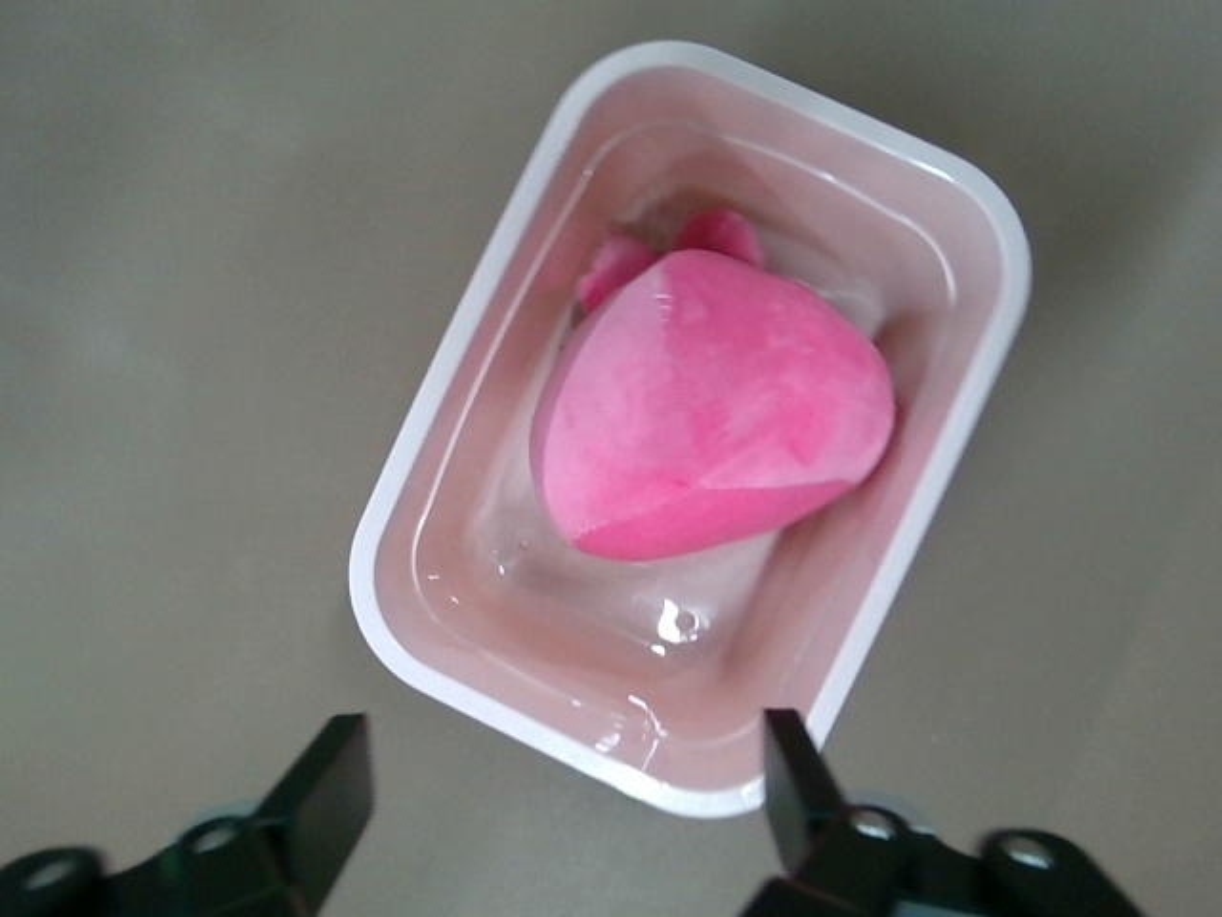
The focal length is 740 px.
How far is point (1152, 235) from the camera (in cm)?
46.4
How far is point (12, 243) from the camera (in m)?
0.50
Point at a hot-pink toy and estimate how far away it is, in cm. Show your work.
Pixel: (715, 402)
Edges: (660, 257), (744, 535)
Apparent size = √((744 - 660)² + (535 - 257)²) = 290 px
Physical size ≈ 13.9 cm
Distance from the camera = focal length × physical size / apparent size = 740 × 13.9 / 290 = 35.5 cm
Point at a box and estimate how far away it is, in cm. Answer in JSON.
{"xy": [638, 673], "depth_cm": 44.7}
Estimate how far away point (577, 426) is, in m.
0.34
